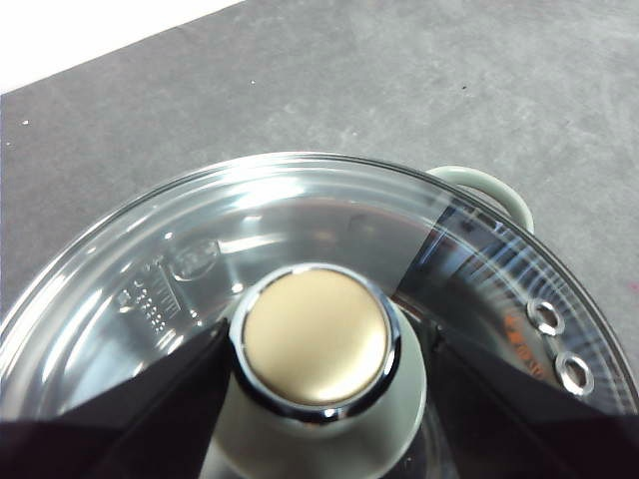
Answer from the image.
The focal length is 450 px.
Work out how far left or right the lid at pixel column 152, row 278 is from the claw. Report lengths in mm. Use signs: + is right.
-81
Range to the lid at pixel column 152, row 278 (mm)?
211
